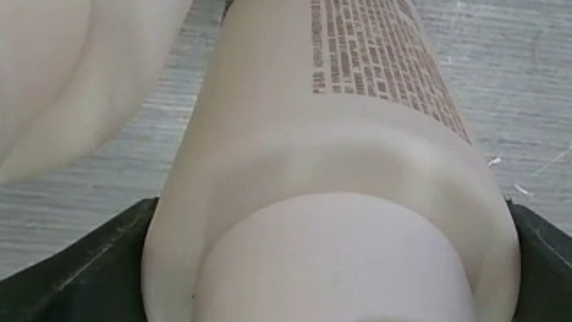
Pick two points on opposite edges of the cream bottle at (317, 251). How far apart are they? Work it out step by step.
Real size ≈ 6.3 cm
Edges: (145, 251), (518, 251)
Size in pixels = 518 - 145 = 373 px
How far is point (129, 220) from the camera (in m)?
0.13
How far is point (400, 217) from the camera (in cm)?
10.1
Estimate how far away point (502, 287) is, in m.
0.12
